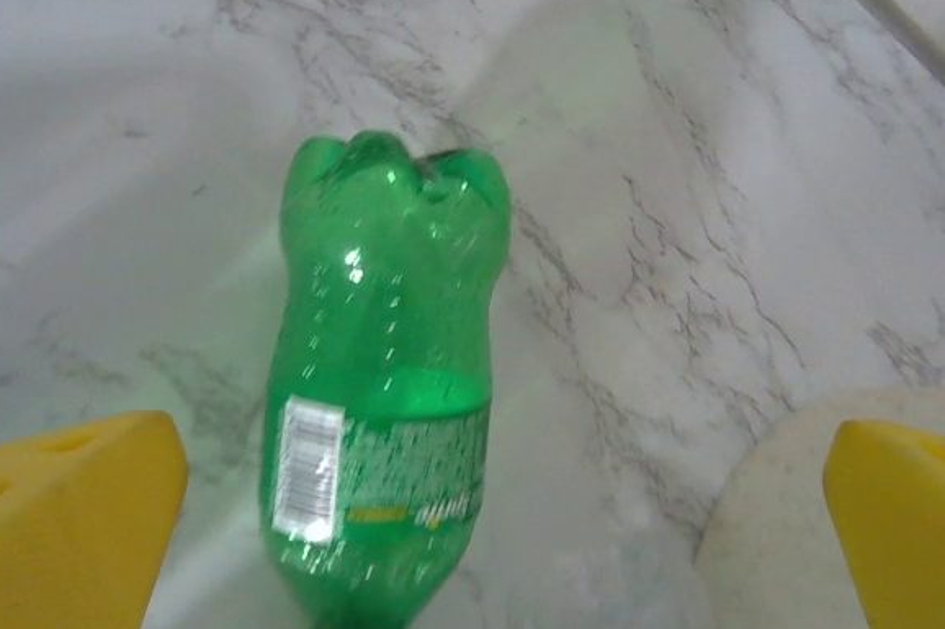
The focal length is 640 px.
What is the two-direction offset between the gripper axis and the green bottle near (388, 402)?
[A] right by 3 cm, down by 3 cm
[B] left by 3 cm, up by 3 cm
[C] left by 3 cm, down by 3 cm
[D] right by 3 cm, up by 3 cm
C
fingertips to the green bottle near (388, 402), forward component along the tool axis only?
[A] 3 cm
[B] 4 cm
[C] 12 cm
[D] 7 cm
B
